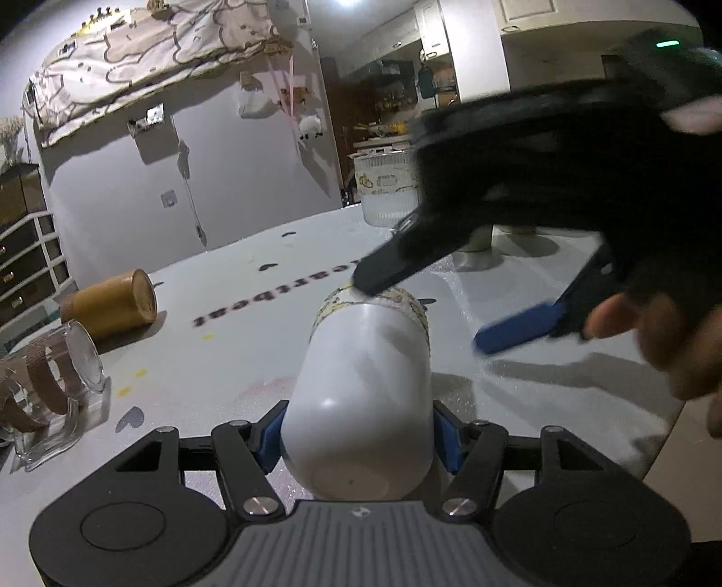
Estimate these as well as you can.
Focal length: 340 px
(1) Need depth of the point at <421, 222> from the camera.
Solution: 9.6cm
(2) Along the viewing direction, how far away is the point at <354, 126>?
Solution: 301.0cm
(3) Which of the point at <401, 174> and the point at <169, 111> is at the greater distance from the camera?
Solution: the point at <169, 111>
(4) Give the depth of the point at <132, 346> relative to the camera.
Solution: 31.7cm
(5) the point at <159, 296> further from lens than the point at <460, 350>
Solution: yes
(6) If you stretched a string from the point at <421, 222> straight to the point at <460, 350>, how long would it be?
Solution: 14.0cm
